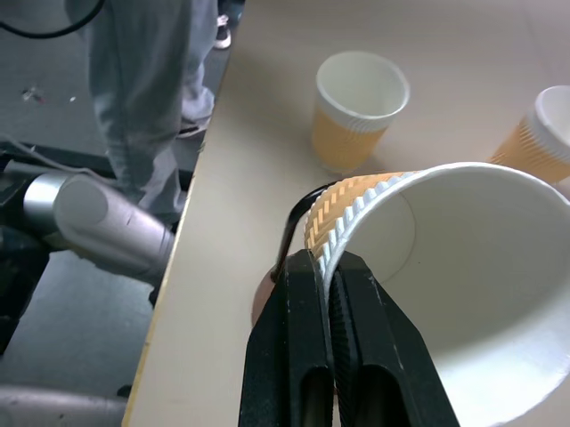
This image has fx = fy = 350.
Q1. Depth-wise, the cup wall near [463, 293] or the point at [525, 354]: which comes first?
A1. That would be the point at [525, 354].

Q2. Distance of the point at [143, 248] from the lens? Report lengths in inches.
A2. It's 16.6in away.

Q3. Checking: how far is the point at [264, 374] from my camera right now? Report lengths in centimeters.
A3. Close to 6.0cm.

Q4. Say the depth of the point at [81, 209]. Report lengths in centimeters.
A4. 35.7cm or so.

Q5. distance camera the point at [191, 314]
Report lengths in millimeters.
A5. About 252mm from the camera.

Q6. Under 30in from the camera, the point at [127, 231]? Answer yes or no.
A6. Yes.

